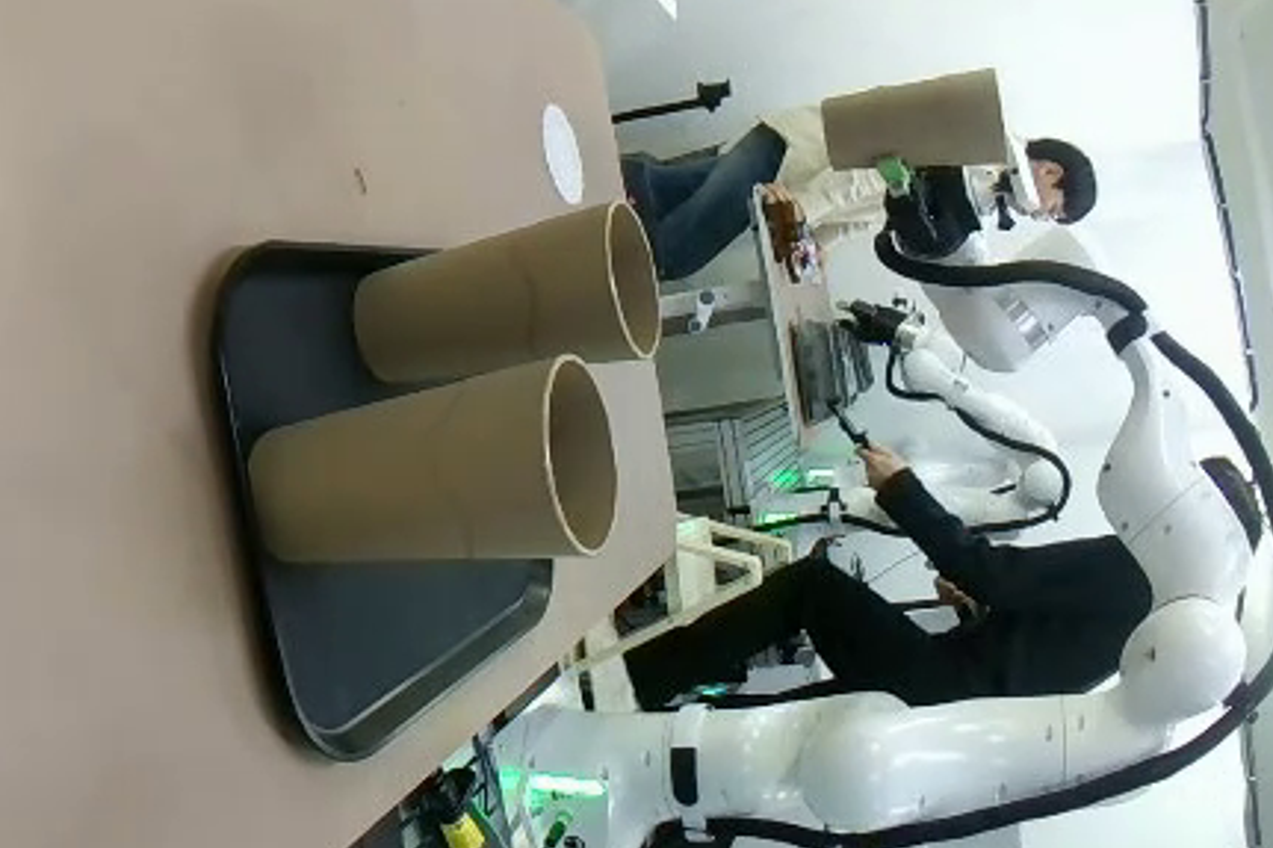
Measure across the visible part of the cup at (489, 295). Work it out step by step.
Physical span ≈ 16.0 cm
Edges: (356, 309), (652, 279)
Apparent span = √((652 − 356)² + (309 − 279)²) = 298 px
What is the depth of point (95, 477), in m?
0.386
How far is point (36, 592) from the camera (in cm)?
35.2
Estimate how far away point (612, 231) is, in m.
0.555
